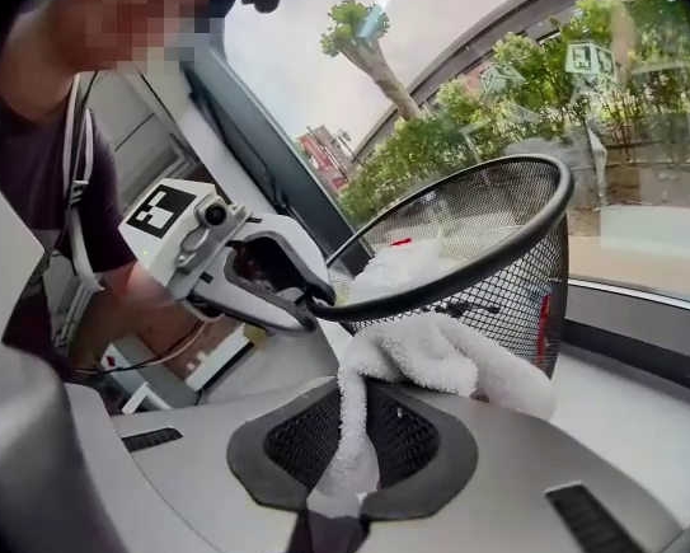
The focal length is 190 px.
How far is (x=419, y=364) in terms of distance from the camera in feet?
0.271

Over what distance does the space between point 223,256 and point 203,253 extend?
0.68 inches

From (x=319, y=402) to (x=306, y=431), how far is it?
0.014 metres

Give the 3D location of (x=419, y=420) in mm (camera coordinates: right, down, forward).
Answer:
(28, 55, 59)

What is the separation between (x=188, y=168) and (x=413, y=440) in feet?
9.845

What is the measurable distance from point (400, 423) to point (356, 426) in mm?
31

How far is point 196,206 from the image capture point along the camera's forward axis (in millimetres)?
138

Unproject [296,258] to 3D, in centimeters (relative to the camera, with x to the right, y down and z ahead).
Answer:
(-3.8, -1.4, 14.9)

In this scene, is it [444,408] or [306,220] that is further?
[306,220]

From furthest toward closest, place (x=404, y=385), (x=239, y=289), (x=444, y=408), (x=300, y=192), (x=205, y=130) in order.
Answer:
(x=205, y=130) > (x=300, y=192) > (x=239, y=289) > (x=404, y=385) > (x=444, y=408)

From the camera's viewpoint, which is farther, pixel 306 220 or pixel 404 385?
pixel 306 220

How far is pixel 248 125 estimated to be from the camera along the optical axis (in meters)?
0.582

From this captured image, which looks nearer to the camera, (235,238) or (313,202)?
(235,238)

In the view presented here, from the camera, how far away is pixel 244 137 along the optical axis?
0.602m

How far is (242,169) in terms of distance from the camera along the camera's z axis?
4.236ft

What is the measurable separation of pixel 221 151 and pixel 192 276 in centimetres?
171.8

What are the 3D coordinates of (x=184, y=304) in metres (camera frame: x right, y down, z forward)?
(-0.140, 0.023, 0.140)

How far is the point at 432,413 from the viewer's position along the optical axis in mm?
59

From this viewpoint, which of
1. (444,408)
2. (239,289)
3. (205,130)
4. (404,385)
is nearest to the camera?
(444,408)

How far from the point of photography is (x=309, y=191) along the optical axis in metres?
0.705

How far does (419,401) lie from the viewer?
0.223 feet

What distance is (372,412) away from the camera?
0.088 meters
